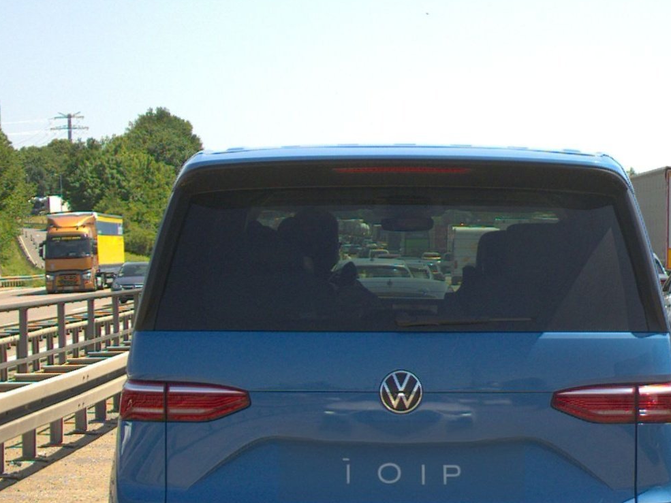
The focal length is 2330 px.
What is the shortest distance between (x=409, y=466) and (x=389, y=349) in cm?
37

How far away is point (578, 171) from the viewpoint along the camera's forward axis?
7.11 metres

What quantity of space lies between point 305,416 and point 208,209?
0.70m

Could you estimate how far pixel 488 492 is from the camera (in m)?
7.04

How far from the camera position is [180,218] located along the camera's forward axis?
23.9ft

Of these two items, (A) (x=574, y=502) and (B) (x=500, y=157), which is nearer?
(A) (x=574, y=502)

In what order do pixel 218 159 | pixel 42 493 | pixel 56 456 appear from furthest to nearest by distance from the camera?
pixel 56 456 → pixel 42 493 → pixel 218 159

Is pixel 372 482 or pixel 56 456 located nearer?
pixel 372 482

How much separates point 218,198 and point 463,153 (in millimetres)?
961

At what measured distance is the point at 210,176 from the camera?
23.6ft

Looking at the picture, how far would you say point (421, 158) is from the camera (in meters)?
7.75

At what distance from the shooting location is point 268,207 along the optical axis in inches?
284

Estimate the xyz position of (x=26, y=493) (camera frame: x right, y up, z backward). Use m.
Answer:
(-1.89, -1.48, -14.42)

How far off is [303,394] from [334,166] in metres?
0.72

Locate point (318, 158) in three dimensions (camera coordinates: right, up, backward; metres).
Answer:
(-0.05, 0.29, -7.42)

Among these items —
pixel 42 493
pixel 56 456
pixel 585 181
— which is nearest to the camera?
pixel 585 181

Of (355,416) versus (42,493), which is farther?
(42,493)

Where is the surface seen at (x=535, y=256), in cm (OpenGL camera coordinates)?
(62, -1, -718)

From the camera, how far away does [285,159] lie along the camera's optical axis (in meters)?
7.46

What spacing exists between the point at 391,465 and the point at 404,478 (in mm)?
57

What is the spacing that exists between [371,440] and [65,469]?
9248mm

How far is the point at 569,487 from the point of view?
279 inches

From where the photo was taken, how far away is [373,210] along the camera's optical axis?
7133 millimetres
